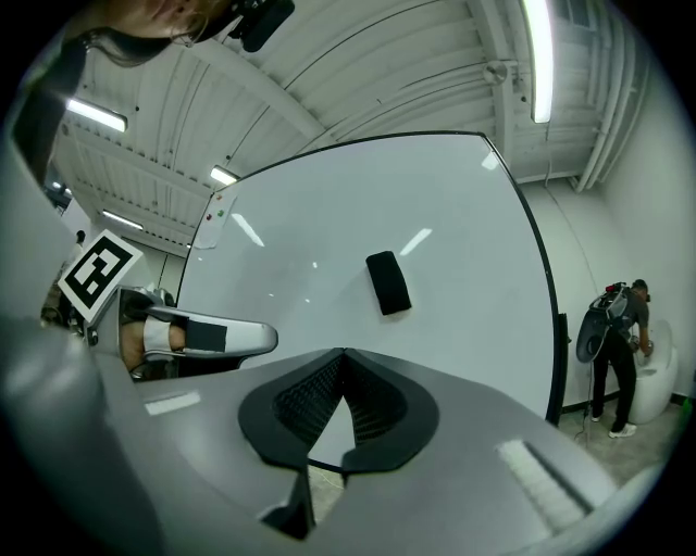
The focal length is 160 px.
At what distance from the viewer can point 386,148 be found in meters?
0.378

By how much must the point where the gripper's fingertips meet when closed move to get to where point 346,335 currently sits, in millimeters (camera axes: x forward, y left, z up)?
(181, -3, -57)

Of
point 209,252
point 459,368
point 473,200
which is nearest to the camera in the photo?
point 459,368

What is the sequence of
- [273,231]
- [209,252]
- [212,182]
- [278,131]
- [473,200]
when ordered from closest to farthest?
[473,200]
[273,231]
[209,252]
[278,131]
[212,182]

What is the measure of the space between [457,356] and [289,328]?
1.042ft

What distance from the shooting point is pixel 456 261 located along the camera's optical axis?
0.268 meters

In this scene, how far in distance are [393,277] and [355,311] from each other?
9.2 cm

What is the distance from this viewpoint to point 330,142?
4.205 feet

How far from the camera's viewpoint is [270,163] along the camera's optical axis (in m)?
1.545

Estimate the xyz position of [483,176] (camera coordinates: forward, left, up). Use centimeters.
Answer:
(28.8, -31.9, 23.4)

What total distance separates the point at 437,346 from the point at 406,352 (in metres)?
0.054

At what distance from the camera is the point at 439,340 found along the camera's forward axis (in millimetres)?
245

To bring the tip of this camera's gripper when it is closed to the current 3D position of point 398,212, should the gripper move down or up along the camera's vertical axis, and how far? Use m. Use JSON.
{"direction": "up", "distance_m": 0.183}

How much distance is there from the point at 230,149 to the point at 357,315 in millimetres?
2162

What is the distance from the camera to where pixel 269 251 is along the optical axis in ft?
1.254

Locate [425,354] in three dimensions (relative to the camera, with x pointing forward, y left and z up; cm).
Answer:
(24.6, -13.0, -13.5)

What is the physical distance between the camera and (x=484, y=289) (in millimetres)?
242

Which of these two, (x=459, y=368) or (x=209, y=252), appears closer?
(x=459, y=368)

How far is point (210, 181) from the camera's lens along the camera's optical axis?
164.8cm

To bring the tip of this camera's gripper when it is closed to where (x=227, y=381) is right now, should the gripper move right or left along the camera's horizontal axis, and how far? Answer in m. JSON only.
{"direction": "left", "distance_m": 0.042}

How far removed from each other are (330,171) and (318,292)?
0.331 metres

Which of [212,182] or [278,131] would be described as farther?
[212,182]

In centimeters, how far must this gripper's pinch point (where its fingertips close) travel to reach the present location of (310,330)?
21.8

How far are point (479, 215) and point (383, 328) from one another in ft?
0.979

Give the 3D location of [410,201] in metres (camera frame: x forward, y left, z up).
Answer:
(0.320, -0.132, 0.157)

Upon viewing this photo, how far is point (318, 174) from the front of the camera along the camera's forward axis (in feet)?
1.354

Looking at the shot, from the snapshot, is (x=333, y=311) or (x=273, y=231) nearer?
(x=333, y=311)
